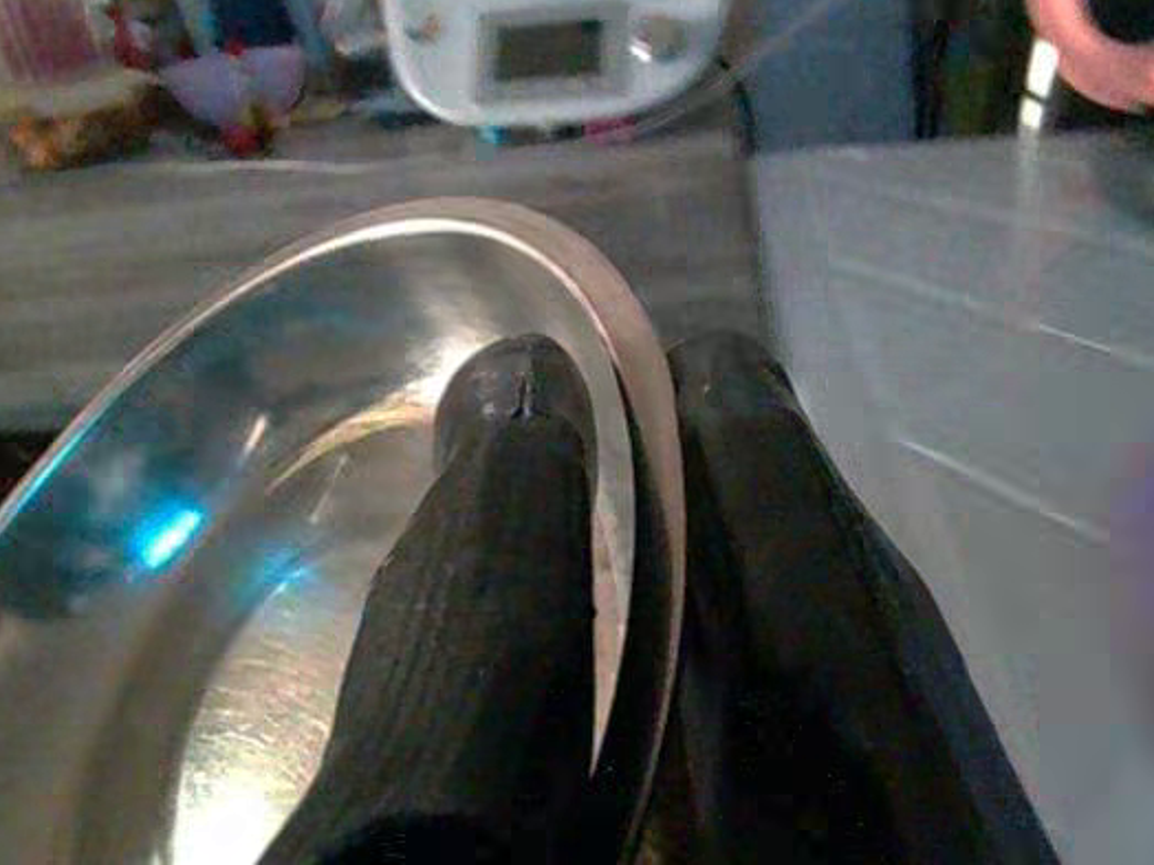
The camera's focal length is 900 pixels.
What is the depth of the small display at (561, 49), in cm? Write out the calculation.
True size ≈ 8.5 cm
Endpoints: (494, 55), (602, 47)
Size in the image = √((602 − 494)² + (55 − 47)²) = 108 px
Distance from the camera = focal length × true size ÷ size in the image = 900 × 8.5 ÷ 108 = 70.8 cm
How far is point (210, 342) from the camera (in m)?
0.17
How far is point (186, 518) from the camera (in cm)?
17.7
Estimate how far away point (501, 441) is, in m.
0.07
